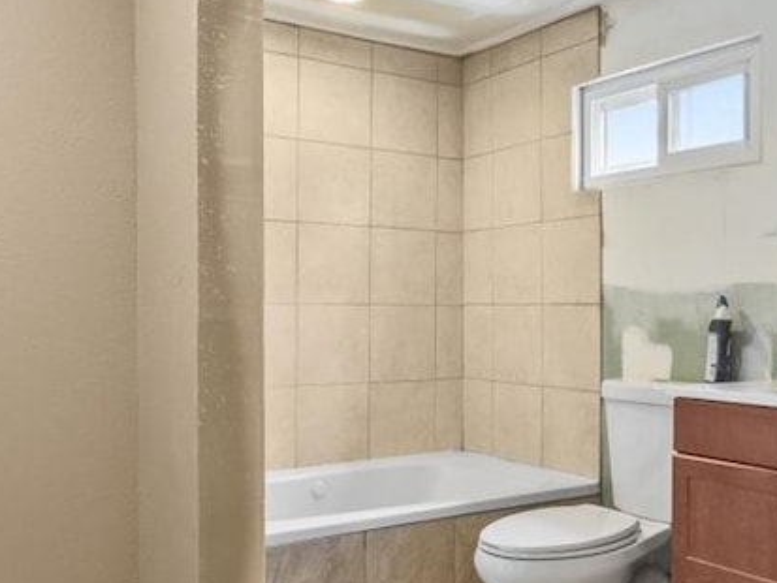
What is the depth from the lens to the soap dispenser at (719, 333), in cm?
250.8
